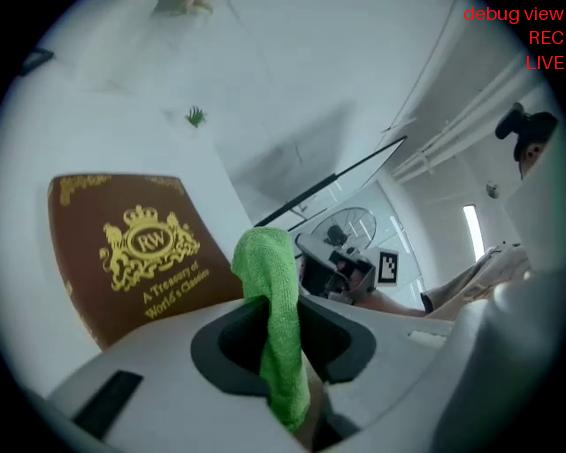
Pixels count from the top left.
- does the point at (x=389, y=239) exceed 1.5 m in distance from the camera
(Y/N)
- Y.
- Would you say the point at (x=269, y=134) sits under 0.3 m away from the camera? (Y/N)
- N.
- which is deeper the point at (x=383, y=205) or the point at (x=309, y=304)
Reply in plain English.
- The point at (x=383, y=205), it's more distant.
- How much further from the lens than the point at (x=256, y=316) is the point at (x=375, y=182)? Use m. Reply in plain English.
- 2.121 m, approximately.
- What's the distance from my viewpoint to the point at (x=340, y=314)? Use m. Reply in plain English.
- Its depth is about 0.064 m.
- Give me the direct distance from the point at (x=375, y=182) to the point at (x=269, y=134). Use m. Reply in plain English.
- ~2.512 m
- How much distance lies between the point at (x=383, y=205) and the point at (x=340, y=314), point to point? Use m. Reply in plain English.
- Around 2.886 m, point to point.
